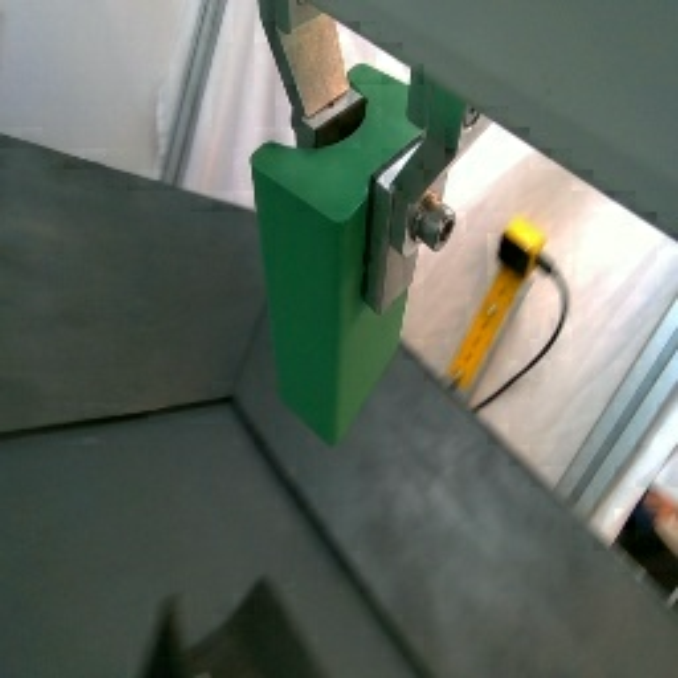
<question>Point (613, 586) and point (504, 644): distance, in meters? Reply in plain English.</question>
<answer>Straight line: 0.119 m.</answer>
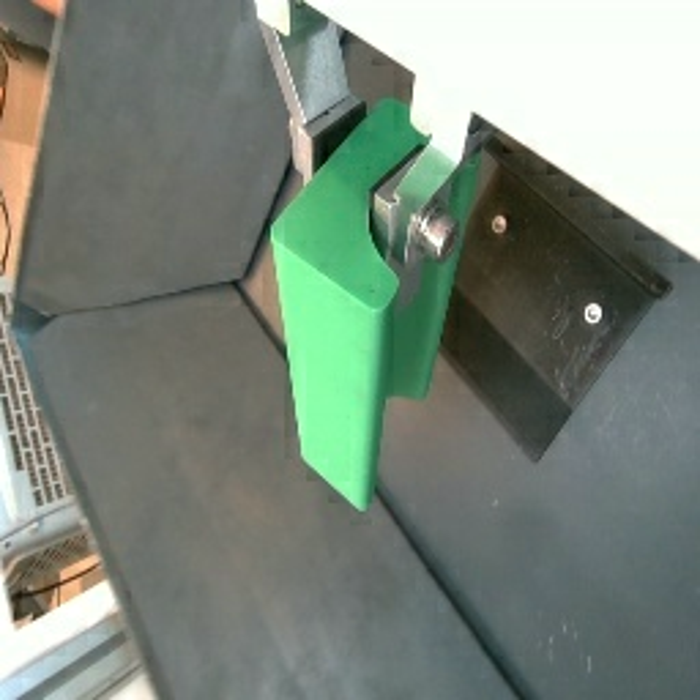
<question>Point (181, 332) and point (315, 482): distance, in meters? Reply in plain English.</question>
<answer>Straight line: 0.188 m.</answer>
